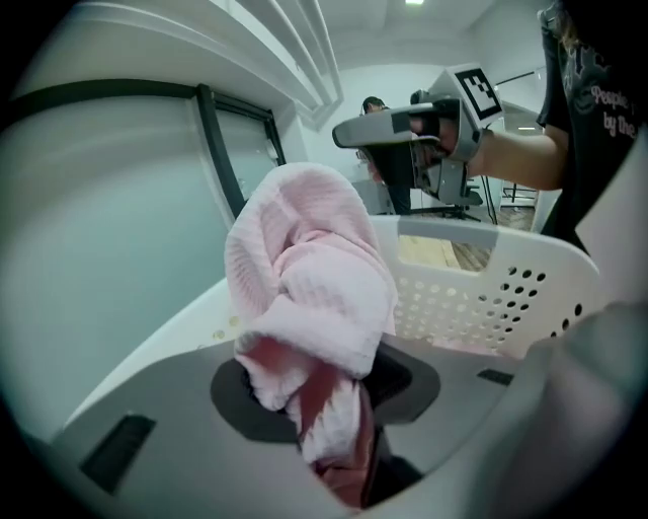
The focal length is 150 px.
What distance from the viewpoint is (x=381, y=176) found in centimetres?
18.1

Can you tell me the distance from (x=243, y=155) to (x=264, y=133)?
1.732ft

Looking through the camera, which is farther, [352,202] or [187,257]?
[187,257]

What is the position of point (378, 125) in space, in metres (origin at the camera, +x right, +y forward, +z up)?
(0.052, 0.115, 0.124)

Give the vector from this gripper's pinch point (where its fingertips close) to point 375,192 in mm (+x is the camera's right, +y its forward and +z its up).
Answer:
(643, 1686, 852)

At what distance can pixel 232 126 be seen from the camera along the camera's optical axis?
0.851 m

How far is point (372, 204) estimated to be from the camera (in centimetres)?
188.6

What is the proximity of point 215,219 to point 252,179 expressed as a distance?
51.3 centimetres

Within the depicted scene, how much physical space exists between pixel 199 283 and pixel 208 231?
0.302 metres

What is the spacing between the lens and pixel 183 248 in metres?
0.622

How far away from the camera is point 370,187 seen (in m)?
1.780

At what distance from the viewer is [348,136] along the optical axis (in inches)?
5.23

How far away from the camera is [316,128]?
6.211ft

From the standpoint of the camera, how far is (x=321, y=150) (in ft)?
6.754

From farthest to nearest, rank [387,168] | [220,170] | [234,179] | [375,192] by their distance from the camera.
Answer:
[375,192] → [234,179] → [220,170] → [387,168]

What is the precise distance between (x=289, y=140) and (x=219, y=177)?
1004 millimetres

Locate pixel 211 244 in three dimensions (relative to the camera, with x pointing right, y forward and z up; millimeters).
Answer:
(-667, 789, 62)

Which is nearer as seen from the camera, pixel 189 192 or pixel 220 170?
pixel 189 192

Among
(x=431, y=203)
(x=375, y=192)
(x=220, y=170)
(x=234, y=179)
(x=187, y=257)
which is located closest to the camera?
(x=187, y=257)

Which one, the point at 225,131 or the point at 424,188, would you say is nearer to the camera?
the point at 424,188

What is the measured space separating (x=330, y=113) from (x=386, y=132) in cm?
257.2

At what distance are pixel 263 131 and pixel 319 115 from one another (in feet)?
3.670

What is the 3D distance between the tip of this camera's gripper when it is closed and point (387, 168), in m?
0.186

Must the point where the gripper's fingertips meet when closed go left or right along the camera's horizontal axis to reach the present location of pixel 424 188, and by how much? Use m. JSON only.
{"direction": "right", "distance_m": 0.124}

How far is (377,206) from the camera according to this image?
1880 mm

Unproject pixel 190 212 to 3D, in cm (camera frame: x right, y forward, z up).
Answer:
(-71.7, 65.9, 23.2)
